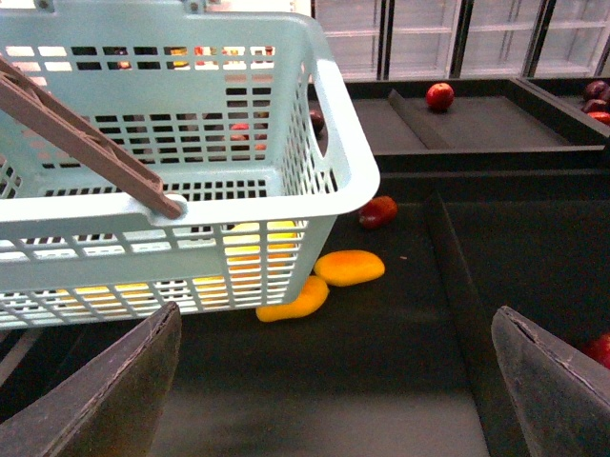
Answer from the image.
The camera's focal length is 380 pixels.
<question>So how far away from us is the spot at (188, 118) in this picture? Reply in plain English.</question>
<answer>It's about 18.0 inches away.</answer>
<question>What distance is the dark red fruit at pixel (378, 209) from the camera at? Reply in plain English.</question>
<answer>I'd estimate 30.7 inches.</answer>
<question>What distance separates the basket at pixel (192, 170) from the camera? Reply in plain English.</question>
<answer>19.2 inches, roughly.</answer>
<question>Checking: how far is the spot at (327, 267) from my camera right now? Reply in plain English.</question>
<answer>26.3 inches, roughly.</answer>
